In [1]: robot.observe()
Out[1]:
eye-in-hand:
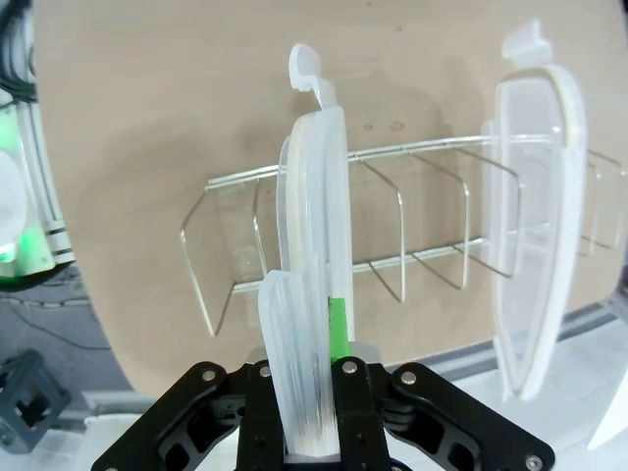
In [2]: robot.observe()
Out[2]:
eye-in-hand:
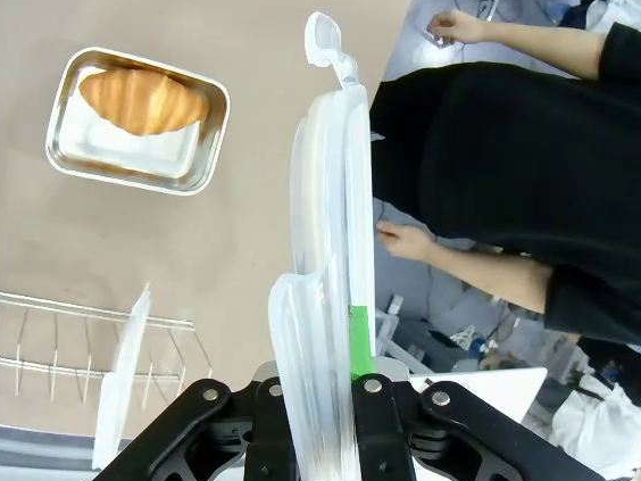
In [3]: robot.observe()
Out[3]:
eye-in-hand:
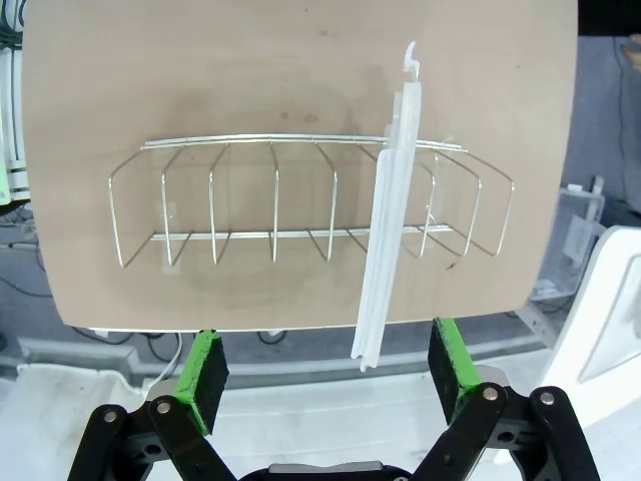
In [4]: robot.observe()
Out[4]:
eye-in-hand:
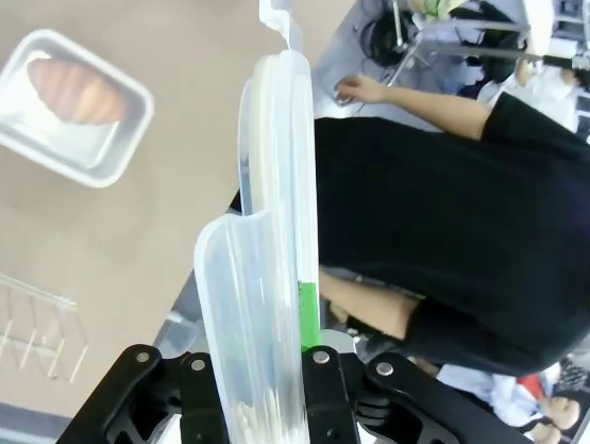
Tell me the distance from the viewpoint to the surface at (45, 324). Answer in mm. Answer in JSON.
{"answer_mm": 461}
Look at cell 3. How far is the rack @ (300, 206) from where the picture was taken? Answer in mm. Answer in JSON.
{"answer_mm": 342}
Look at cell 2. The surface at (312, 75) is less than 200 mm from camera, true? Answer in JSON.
{"answer": false}
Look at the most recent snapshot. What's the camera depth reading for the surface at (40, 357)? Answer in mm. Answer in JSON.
{"answer_mm": 463}
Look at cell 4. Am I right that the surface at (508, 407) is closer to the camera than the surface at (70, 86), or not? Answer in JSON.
{"answer": false}
